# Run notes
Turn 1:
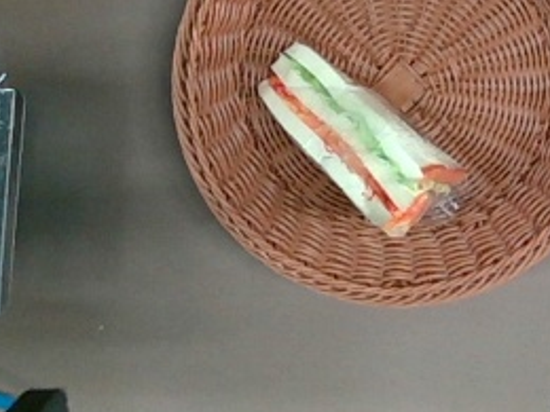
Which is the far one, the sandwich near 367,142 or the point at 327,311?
The point at 327,311

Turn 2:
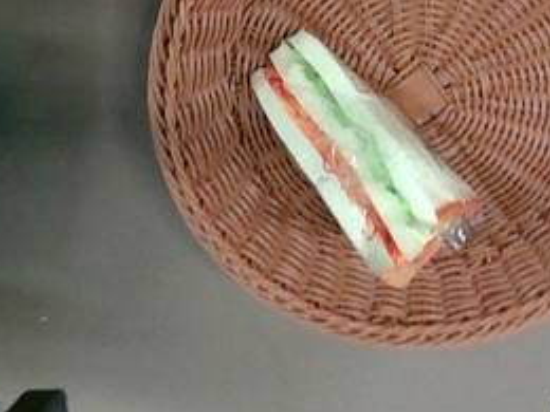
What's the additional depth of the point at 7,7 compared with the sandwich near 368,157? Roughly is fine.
10 centimetres

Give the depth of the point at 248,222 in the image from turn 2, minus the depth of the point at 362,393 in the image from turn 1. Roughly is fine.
-16 centimetres

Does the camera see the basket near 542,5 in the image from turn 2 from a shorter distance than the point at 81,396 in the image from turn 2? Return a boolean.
True

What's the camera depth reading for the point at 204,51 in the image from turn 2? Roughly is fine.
47 centimetres

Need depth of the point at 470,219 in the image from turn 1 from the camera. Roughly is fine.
58 centimetres

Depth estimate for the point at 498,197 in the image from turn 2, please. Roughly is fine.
50 centimetres

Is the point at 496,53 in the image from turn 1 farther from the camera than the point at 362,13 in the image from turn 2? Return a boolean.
True

